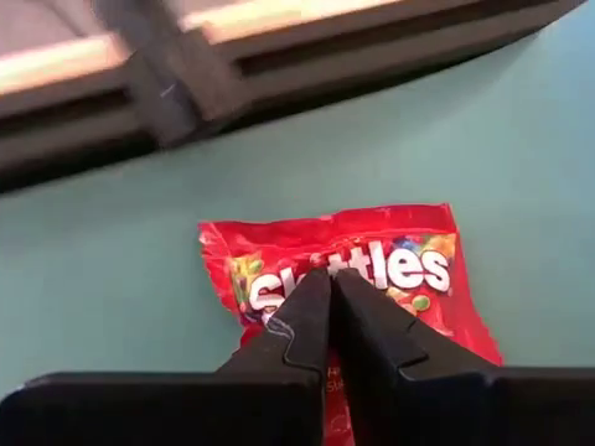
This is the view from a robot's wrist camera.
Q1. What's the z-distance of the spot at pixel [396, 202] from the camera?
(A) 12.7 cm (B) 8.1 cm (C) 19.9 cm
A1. (A)

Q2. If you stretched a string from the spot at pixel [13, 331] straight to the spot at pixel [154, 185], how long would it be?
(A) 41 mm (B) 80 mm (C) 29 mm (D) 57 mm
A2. (D)

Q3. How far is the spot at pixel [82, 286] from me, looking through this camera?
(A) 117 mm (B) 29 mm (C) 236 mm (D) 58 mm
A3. (A)

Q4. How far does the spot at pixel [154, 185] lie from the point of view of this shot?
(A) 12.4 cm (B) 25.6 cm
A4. (A)

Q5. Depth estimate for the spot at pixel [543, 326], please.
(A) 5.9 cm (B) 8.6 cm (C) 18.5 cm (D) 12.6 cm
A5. (D)

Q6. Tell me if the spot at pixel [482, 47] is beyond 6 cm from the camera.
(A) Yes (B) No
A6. (A)

